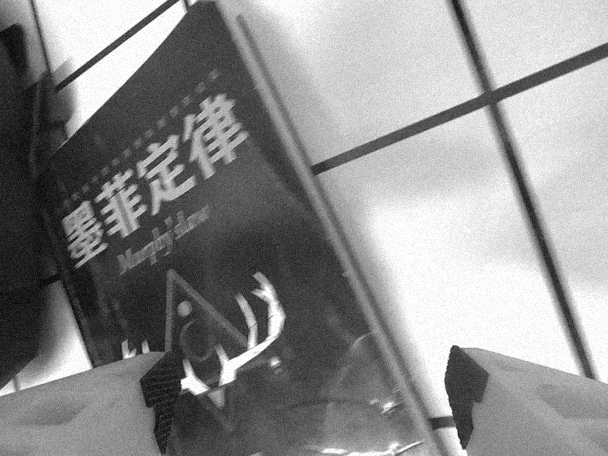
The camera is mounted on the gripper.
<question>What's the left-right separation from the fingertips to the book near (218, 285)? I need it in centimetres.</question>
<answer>Left 3.6 centimeters</answer>
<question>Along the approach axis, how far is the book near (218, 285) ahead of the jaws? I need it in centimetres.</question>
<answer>5.5 centimeters</answer>
